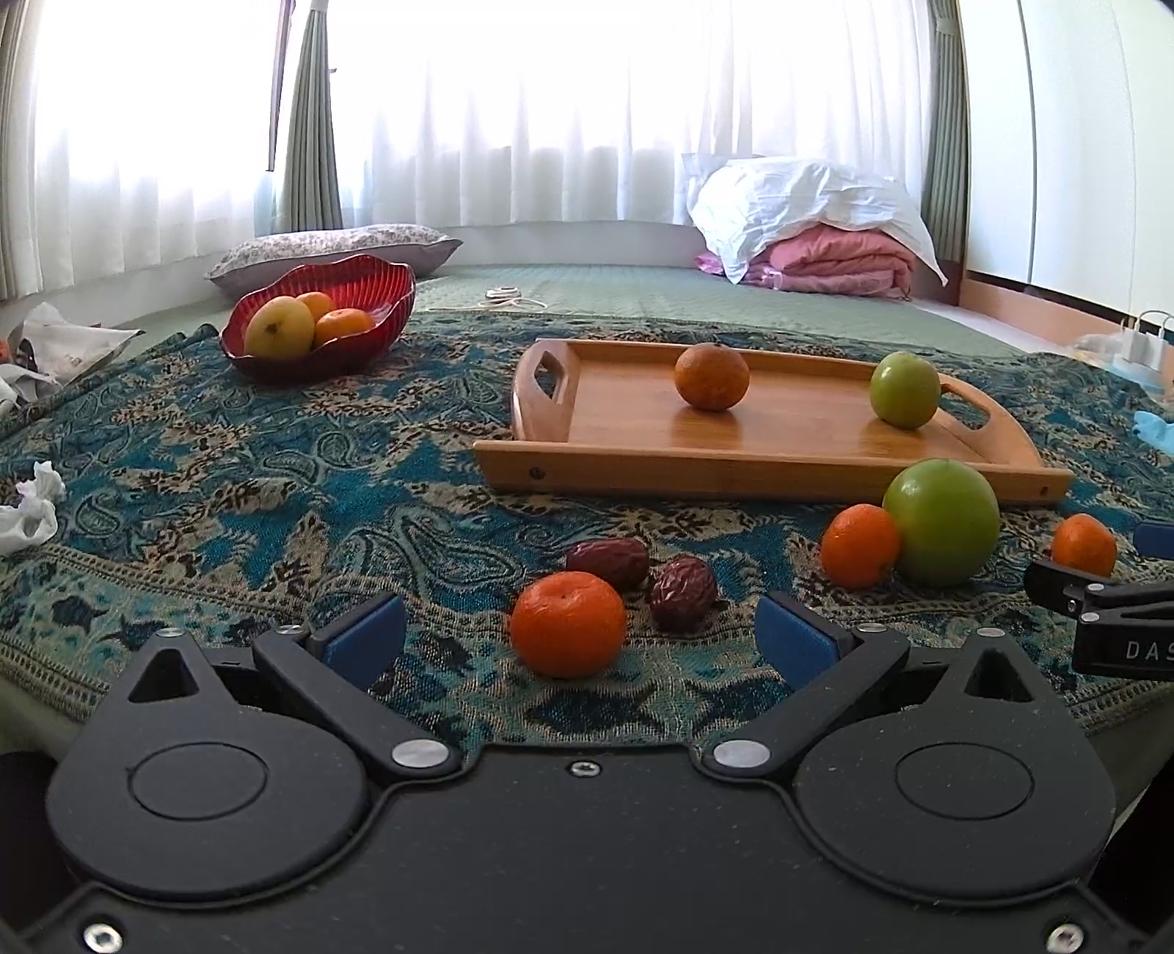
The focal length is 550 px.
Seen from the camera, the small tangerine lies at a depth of 15.5 centimeters.
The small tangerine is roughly 3.6 centimeters across.
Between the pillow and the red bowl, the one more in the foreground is the red bowl.
